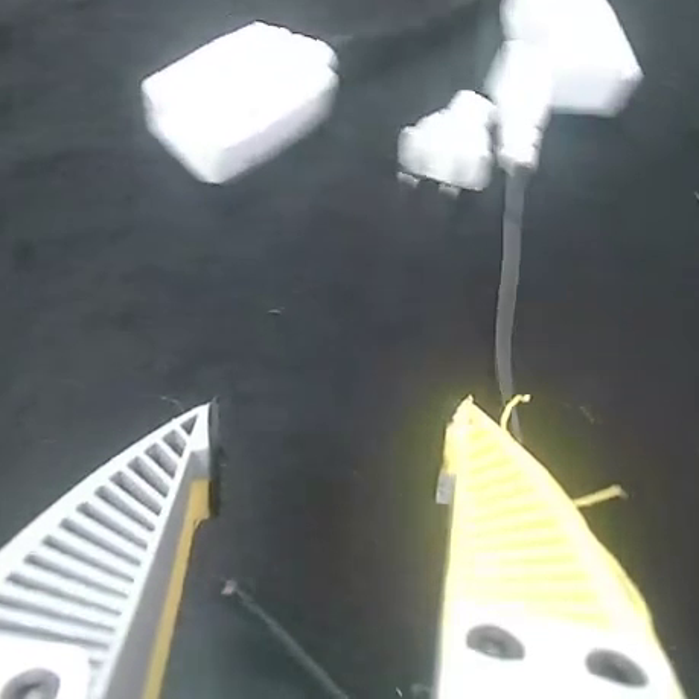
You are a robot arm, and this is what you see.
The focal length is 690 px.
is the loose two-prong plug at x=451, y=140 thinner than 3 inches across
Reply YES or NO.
YES
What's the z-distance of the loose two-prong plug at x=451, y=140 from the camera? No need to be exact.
~9 inches
